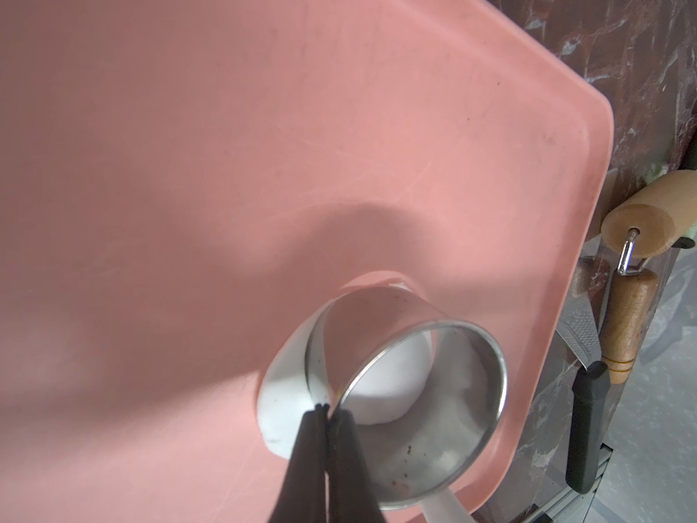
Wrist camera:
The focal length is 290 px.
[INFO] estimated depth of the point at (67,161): 63 mm
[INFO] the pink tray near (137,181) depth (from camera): 71 mm
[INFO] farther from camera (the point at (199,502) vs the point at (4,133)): the point at (199,502)
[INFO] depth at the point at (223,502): 112 mm
